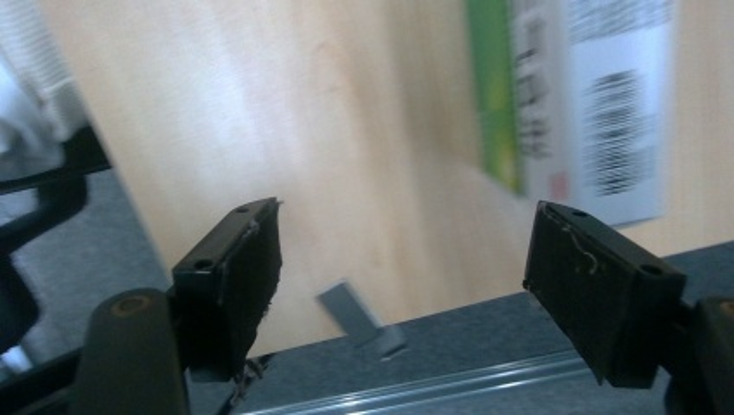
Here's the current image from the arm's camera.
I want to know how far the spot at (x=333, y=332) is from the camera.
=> Relative to the camera, the spot at (x=333, y=332) sits at a depth of 239 mm.
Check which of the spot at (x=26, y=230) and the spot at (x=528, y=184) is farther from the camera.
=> As for the spot at (x=26, y=230) and the spot at (x=528, y=184), the farther away is the spot at (x=26, y=230).
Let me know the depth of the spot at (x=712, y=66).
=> From the lens, the spot at (x=712, y=66) is about 196 mm away.
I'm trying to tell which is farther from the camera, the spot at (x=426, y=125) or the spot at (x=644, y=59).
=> For the spot at (x=426, y=125) versus the spot at (x=644, y=59), the deeper object is the spot at (x=426, y=125).
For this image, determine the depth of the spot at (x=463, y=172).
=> From the viewpoint of this photo, the spot at (x=463, y=172) is 209 mm away.
